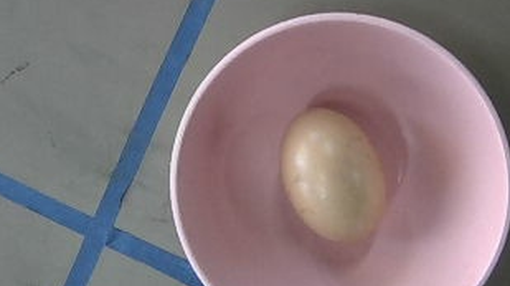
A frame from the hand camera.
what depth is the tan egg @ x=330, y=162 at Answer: about 33.3 cm
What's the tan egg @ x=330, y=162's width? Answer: about 4.3 cm
